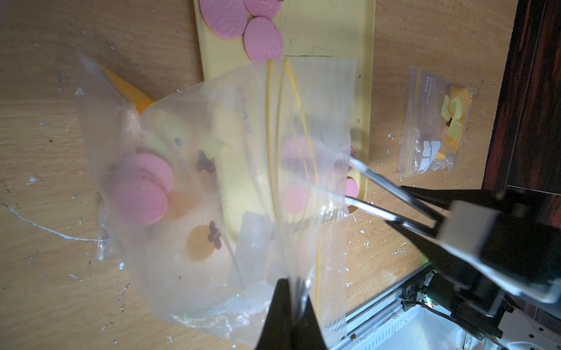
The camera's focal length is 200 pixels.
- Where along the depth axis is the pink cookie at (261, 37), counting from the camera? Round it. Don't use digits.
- Twenty-one centimetres.
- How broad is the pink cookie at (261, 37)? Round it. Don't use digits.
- Four centimetres.
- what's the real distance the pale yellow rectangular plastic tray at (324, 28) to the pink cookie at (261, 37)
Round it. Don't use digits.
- Nine centimetres.
